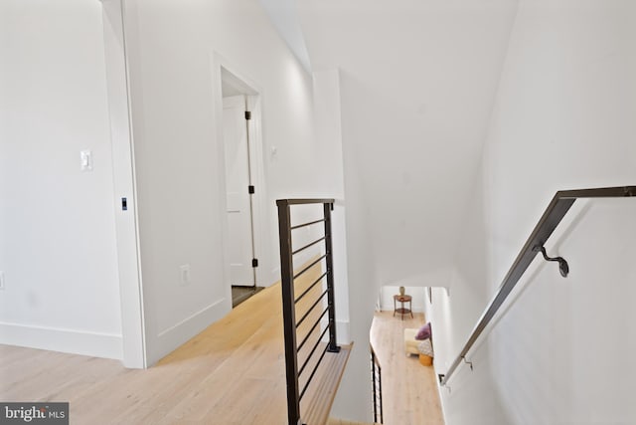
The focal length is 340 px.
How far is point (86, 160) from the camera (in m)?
1.949
